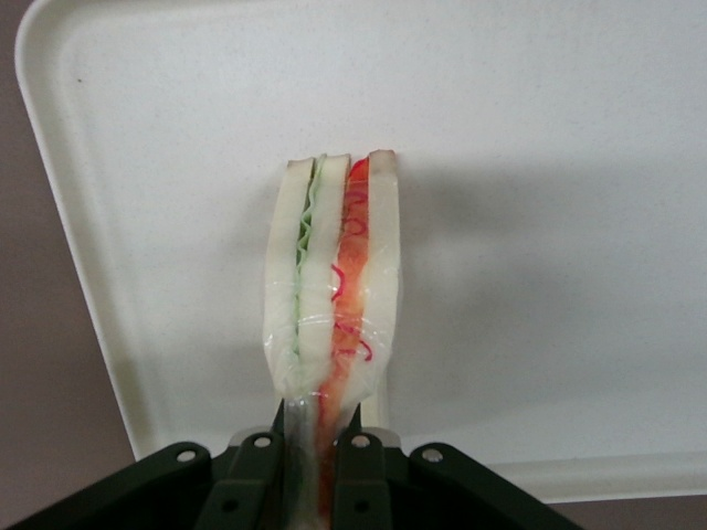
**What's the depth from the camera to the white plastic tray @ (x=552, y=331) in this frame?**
21.4cm

